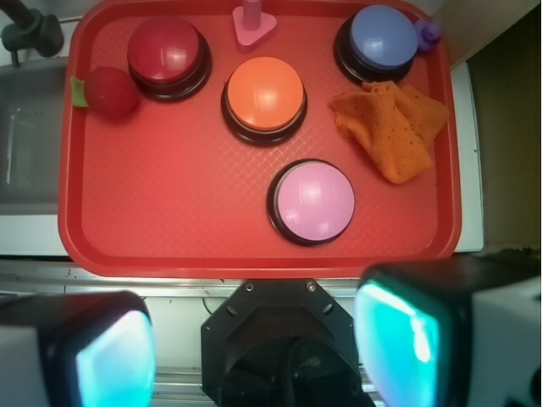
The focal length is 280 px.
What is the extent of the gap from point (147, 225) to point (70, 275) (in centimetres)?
9.5

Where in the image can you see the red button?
[168,50]

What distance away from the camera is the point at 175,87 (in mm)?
273

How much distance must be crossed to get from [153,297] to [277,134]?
0.661 ft

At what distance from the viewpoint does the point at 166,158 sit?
28.4 cm

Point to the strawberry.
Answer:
(110, 91)

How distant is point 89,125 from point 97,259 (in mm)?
140

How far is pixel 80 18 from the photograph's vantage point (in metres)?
0.30

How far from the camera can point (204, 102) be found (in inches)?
11.35

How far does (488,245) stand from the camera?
284mm

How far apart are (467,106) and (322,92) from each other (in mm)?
168

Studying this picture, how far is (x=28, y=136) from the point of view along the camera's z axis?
34.4cm

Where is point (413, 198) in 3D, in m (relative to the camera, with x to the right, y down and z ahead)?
(0.162, -0.009, 0.285)

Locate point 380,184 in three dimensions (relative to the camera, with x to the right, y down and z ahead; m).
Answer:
(0.127, -0.024, 0.285)

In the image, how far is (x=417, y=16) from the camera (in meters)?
0.28

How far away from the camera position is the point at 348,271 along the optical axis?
0.27 m
